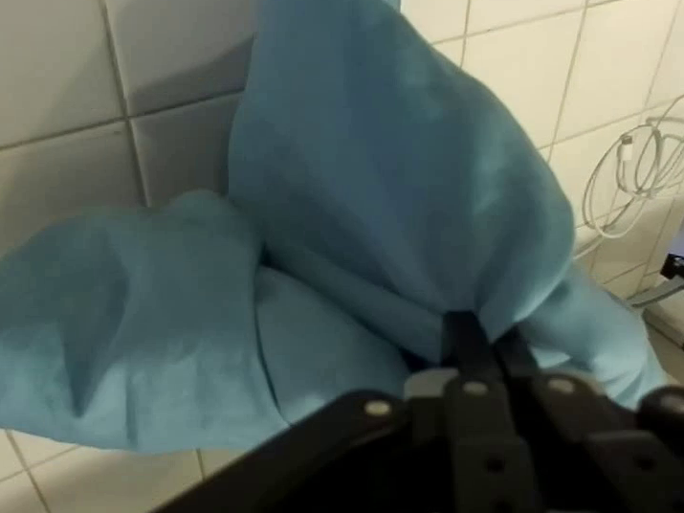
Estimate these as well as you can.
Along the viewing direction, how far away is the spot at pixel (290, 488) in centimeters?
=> 9.8 cm
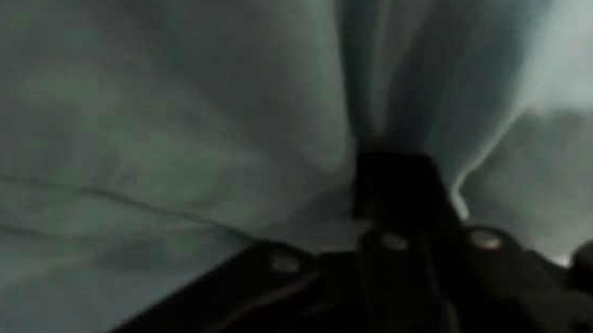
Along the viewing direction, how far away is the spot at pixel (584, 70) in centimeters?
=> 15.9 cm
